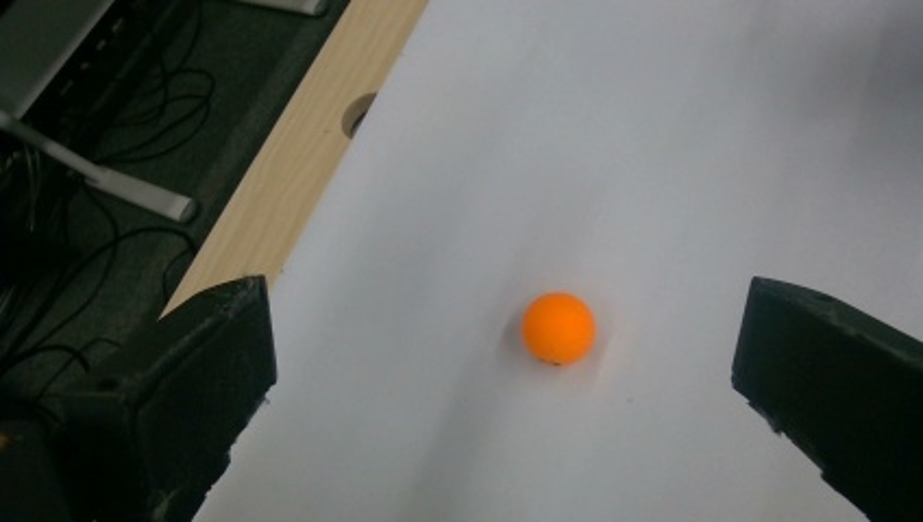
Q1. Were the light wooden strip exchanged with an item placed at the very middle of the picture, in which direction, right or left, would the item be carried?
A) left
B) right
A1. A) left

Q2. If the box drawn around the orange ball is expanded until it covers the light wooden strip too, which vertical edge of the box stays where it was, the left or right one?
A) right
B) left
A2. A) right

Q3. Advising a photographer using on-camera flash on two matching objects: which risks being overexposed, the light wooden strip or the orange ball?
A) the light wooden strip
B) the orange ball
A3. B) the orange ball

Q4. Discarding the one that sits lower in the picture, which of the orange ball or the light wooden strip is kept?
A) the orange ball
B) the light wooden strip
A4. B) the light wooden strip

